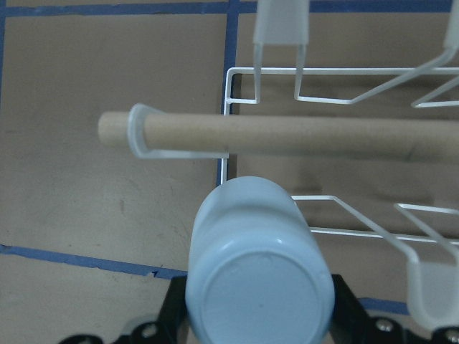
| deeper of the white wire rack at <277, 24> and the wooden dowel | The white wire rack |
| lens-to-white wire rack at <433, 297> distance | 4.7 inches |
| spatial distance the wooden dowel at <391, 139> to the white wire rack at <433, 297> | 2.5 inches |
